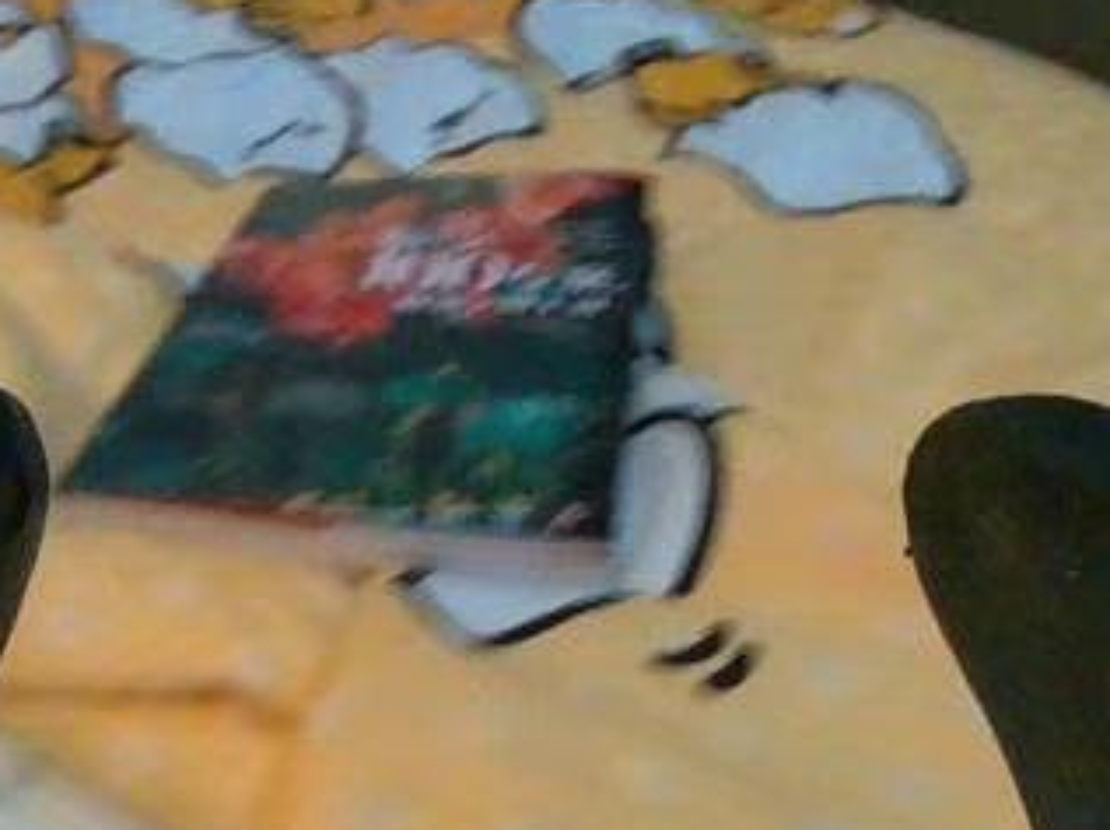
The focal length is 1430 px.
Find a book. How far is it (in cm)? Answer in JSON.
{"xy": [407, 348], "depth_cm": 41.2}
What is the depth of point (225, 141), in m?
0.583
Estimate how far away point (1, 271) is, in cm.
43.5
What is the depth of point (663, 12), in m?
0.733
